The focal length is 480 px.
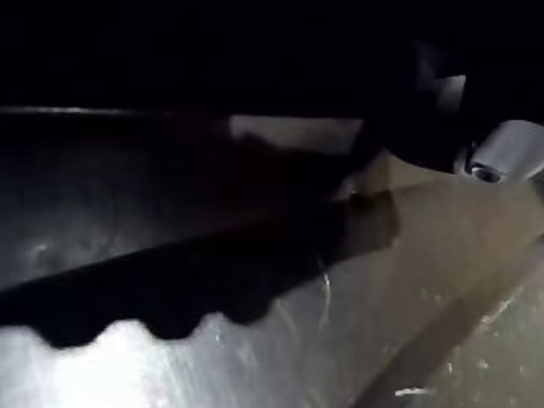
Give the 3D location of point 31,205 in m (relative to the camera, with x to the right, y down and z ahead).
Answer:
(-0.037, 0.000, 0.083)

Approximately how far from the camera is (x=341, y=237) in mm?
105

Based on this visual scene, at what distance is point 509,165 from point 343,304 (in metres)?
0.042

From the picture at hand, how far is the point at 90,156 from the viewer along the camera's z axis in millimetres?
89

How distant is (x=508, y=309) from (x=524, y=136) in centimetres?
5.4

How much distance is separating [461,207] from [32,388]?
0.321ft

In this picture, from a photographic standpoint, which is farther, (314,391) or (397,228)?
(397,228)

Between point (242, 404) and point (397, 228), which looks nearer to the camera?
point (242, 404)

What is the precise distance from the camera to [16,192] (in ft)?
0.273

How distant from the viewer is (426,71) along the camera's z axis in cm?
8.2

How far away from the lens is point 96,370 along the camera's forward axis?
71 mm

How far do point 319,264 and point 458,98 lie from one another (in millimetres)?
43

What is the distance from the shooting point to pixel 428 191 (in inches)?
4.66

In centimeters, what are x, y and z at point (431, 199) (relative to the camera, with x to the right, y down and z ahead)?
(4.0, -0.1, 11.8)

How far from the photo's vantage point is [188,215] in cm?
9.3

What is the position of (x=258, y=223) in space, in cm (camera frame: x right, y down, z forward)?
(-0.2, 0.4, 10.0)

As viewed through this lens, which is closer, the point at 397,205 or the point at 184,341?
the point at 184,341

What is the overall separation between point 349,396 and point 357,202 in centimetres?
4.2

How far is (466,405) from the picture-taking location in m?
0.097

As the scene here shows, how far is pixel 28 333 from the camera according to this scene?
0.073 meters
